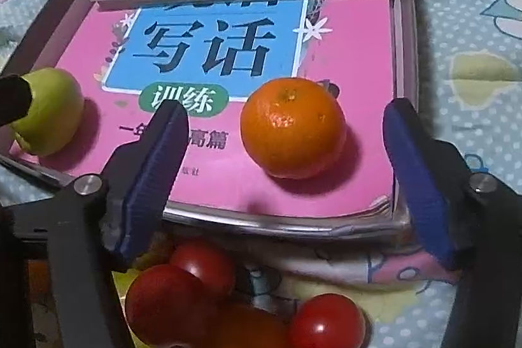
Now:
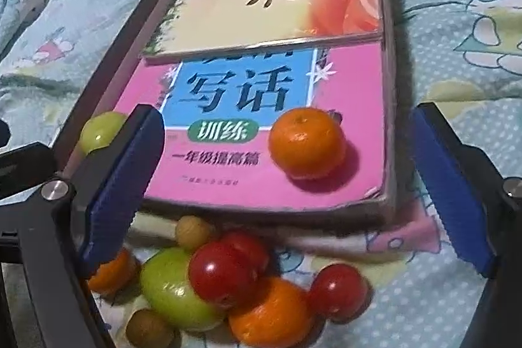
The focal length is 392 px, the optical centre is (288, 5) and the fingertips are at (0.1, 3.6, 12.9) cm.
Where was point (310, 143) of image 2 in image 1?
[299, 127]
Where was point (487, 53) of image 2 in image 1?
out of view
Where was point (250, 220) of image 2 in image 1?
[211, 232]
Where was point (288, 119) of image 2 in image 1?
[271, 93]
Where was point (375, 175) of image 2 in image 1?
[384, 178]
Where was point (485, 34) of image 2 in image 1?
out of view
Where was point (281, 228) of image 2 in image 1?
[253, 243]
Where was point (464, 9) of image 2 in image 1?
out of view
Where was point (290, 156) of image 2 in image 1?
[270, 147]
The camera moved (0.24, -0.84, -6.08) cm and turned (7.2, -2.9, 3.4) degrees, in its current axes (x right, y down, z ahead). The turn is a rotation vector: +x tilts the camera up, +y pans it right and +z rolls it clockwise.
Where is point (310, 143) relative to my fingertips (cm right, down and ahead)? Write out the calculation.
In image 1: (299, 127)
Lens distortion: small
Corrected for the turn = (299, 127) rotated by (-7.2, 2.9, -3.4) degrees = (329, 182)
Disparity in y = 182 − 143 = 39 px
Pixels from centre = 182 − 5 = 177 px
Depth = (focal length × move down − pixels from centre × move ahead) ÷ disparity = (392 × (-0.84) − 177 × (-6.08)) ÷ 39 = (-329.28 − (-1076.16)) ÷ 39 = 746.88 ÷ 39 = 19.2 cm
Right of the camera ≈ 1.2 cm
Down from the camera ≈ 7.1 cm
From the fingertips = (right, down, depth) − fingertips = (1.2, 7.1, 19.2) − (0.1, 3.6, 12.9) = (1.1, 3.5, 6.3) cm
Would the fingertips close on that exact spot? no
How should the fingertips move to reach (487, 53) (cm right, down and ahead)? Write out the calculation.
In image 1: out of view, so can't triangulate
Depth ≈ 23.0 cm
Right of the camera ≈ 13.0 cm
Down from the camera ≈ 3.2 cm
From the fingertips = (right, down, depth) − fingertips = (13.0, 3.2, 23.0) − (0.1, 3.6, 12.9) = (12.9, -0.4, 10.1) cm
Would the fingertips close on that exact spot? no
